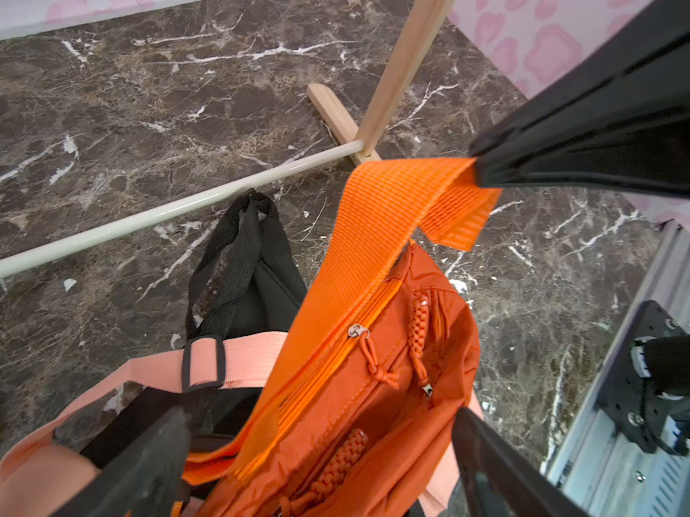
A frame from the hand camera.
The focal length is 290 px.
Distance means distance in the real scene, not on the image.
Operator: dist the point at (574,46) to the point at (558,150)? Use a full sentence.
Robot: The real-world distance between the point at (574,46) and the point at (558,150) is approximately 65.6 centimeters.
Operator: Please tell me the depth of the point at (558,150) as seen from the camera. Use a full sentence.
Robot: The point at (558,150) sits 9.6 centimeters from the camera.
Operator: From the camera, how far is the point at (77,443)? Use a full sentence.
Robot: The point at (77,443) is at a depth of 19.9 centimeters.
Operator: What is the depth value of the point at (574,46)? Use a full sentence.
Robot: The z-distance from the camera to the point at (574,46) is 55.6 centimeters.
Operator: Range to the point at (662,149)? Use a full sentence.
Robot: The range from the camera to the point at (662,149) is 10.1 centimeters.
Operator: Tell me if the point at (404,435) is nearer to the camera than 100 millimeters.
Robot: no
